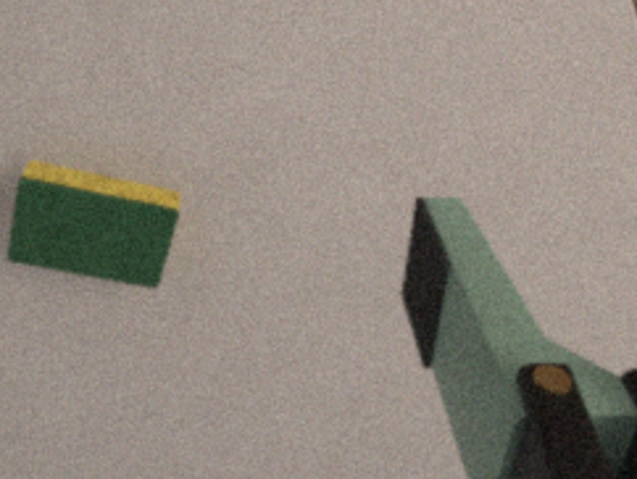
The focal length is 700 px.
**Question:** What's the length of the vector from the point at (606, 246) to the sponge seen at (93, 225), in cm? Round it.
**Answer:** 33 centimeters or so.

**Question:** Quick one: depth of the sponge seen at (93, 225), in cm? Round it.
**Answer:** It's about 39 centimeters away.

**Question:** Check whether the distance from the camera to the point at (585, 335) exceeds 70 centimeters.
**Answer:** no

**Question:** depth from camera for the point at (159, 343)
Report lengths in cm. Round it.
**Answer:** About 49 centimeters from the camera.

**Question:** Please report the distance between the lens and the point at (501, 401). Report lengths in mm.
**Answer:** Maybe 97 millimeters.

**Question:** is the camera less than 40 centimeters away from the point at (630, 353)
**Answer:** no

